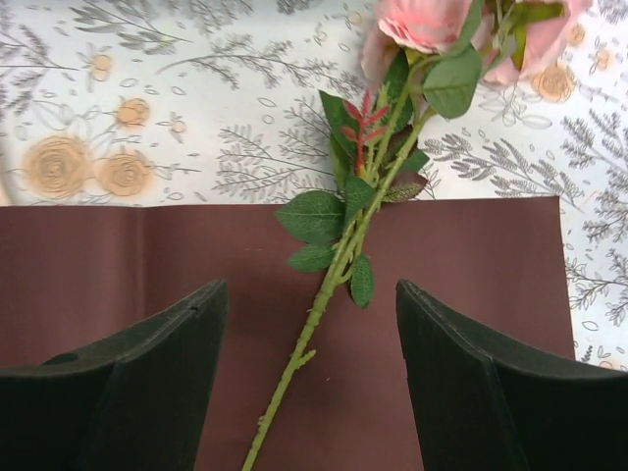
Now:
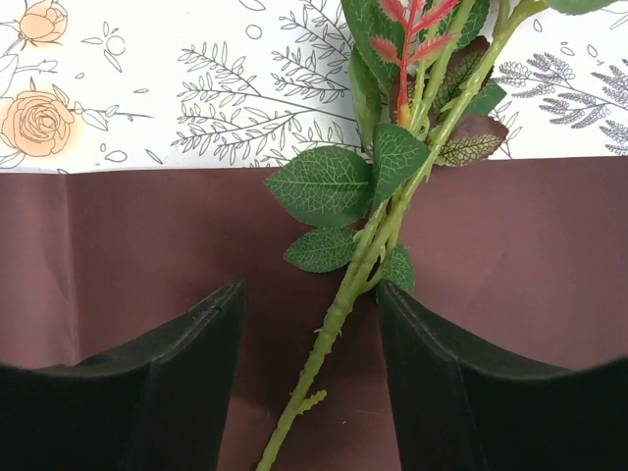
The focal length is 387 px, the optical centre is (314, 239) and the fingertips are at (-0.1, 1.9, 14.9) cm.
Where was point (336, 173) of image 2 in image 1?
[320, 207]
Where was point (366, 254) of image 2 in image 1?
[340, 258]
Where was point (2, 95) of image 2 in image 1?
[102, 157]
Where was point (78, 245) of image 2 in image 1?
[146, 255]
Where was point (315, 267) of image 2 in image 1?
[308, 269]
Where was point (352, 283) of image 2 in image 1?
[332, 277]
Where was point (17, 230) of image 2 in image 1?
[104, 244]
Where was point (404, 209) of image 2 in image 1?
[364, 229]
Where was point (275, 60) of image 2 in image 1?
[281, 136]
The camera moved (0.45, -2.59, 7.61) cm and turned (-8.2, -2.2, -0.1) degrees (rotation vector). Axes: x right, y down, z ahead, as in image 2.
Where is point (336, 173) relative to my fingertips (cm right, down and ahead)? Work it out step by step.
Match in image 1: (320, 207)
Lens distortion: small
Corrected for the turn = (320, 207) rotated by (8.2, 2.2, 0.1) degrees = (335, 150)
Parallax in y = 150 - 173 = -23 px
Pixels from centre = 150 - 239 = -89 px
Depth = (focal length * move down - pixels from centre * move ahead) / parallax = (387 * (-2.59) - (-89) * 7.61) / (-23) = (-1002.33 - (-677.29)) / (-23) = -325.04 / (-23) = 14.1 cm
Right of the camera = (x - centre x) * depth / focal length = (336 - 314) * 14.1 / 387 = 0.8 cm
Down from the camera = (y - centre y) * depth / focal length = (173 - 239) * 14.1 / 387 = -2.4 cm
Offset = (right, down, depth) - fingertips = (0.8, -2.4, 14.1) - (-0.1, 1.9, 14.9) = (0.9, -4.3, -0.8) cm
Would the fingertips close on that exact spot? no
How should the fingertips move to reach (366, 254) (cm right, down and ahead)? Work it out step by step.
Match in image 1: (340, 258)
Lens distortion: small
Corrected for the turn = (340, 258) rotated by (8.2, 2.2, 0.1) degrees = (355, 203)
Parallax in y = 203 - 254 = -51 px
Pixels from centre = 203 - 239 = -36 px
Depth = (focal length * move down - pixels from centre * move ahead) / parallax = (387 * (-2.59) - (-36) * 7.61) / (-51) = (-1002.33 - (-273.96)) / (-51) = -728.37 / (-51) = 14.3 cm
Right of the camera = (x - centre x) * depth / focal length = (366 - 314) * 14.3 / 387 = 1.9 cm
Down from the camera = (y - centre y) * depth / focal length = (254 - 239) * 14.3 / 387 = 0.6 cm
Offset = (right, down, depth) - fingertips = (1.9, 0.6, 14.3) - (-0.1, 1.9, 14.9) = (2.0, -1.3, -0.6) cm
Would the fingertips close on that exact spot? maybe
